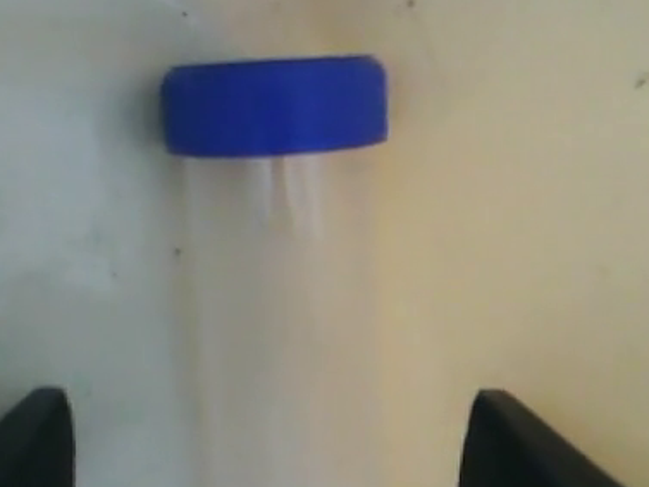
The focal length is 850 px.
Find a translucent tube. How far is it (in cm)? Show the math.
Position in the image: (257, 351)
Endpoints: (204, 418), (378, 411)
Size in the image = √((378 - 204)² + (418 - 411)²) = 174 px
True size ≈ 3.1 cm
Distance = focal length × true size / size in the image = 850 × 3.1 / 174 = 15.1 cm
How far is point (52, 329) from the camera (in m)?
0.13
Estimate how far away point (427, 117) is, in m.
0.14
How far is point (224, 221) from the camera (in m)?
0.14
